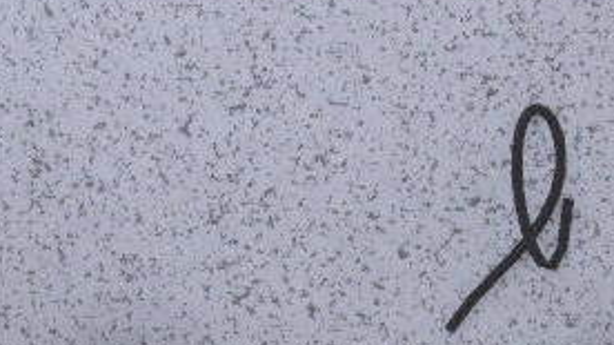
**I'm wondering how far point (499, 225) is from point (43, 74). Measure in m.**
It comes to 0.190 m.

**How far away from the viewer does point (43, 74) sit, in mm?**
365 mm or so.

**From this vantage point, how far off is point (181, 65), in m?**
Roughly 0.355 m.

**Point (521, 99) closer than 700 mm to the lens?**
yes

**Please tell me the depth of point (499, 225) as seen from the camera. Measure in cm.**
It's roughly 33.6 cm from the lens.

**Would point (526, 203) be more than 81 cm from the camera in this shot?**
no

